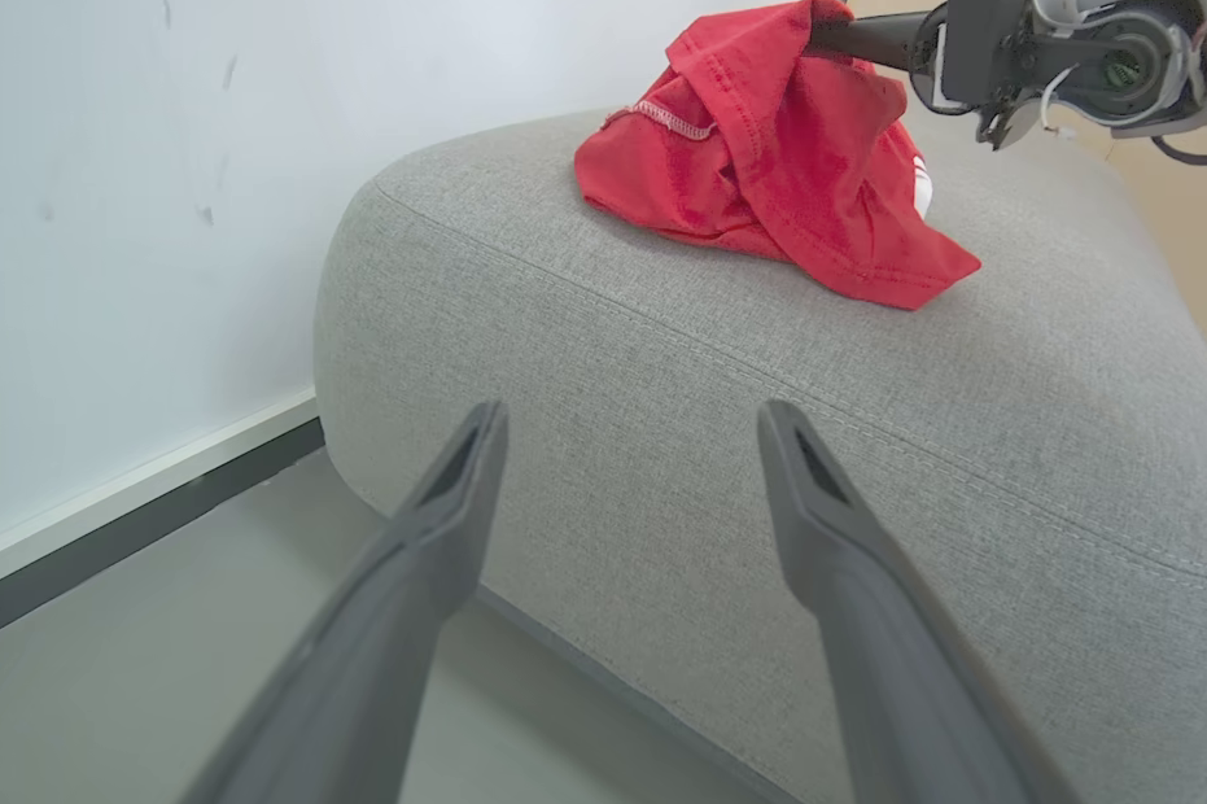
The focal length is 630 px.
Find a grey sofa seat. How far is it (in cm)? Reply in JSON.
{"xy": [1020, 409], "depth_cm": 27.3}
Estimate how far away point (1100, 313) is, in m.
0.343
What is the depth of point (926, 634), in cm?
7.1
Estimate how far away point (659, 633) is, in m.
0.338
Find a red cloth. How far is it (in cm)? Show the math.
Pixel: (756, 162)
Edge pixels: (763, 255), (845, 5)
Apparent size = sqrt((845 - 763)^2 + (255 - 5)^2) = 263 px
Real size ≈ 12.9 cm
Distance from the camera = focal length * real size / apparent size = 630 * 12.9 / 263 = 30.9 cm
